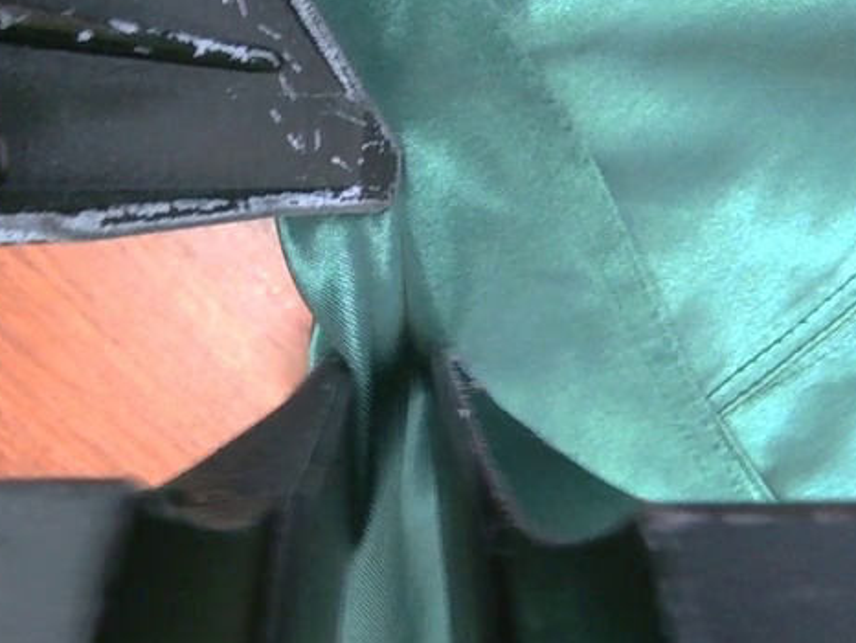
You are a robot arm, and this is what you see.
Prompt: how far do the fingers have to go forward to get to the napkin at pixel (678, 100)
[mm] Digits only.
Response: 32

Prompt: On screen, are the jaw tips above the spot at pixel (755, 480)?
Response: yes

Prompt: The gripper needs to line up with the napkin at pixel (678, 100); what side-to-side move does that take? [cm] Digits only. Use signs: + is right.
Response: 5.5

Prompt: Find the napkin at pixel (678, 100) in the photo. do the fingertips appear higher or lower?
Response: lower

